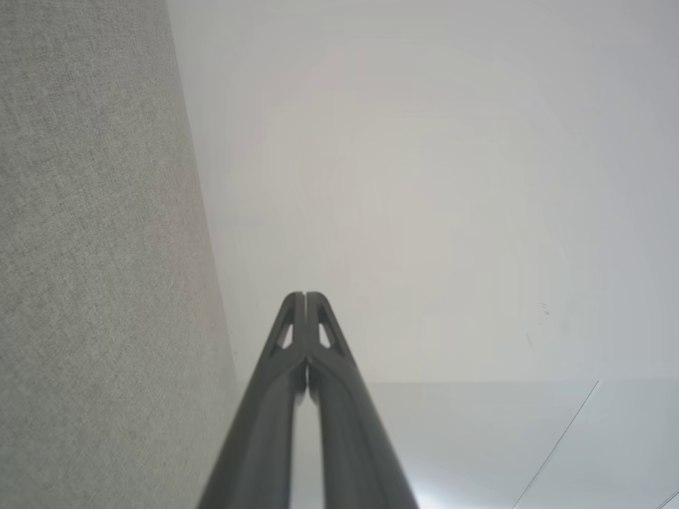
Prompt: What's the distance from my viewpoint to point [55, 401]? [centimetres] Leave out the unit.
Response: 16.2

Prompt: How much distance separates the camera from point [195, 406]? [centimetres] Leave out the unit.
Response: 33.3

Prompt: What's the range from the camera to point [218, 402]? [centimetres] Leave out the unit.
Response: 41.2

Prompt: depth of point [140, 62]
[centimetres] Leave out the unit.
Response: 24.0

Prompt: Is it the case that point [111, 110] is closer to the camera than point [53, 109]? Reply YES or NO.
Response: NO

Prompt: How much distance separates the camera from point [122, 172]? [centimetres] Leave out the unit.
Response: 21.5

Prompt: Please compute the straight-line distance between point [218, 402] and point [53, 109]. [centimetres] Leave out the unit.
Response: 36.0

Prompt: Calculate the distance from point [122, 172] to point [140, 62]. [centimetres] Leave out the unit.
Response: 9.3

